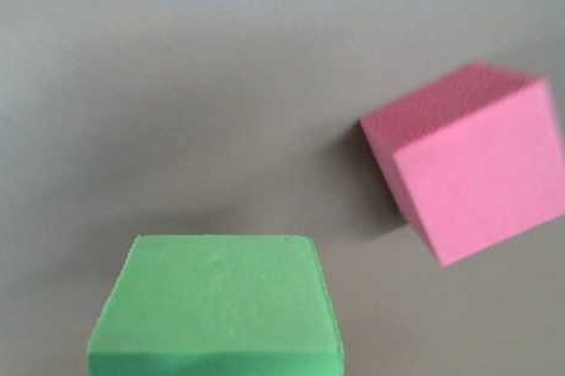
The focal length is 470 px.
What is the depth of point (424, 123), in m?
0.188
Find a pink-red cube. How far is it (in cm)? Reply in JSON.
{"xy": [471, 154], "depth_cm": 17.9}
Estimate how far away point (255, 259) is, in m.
0.137
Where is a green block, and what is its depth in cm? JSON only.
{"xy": [215, 356], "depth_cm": 10.1}
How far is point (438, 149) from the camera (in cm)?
17.8
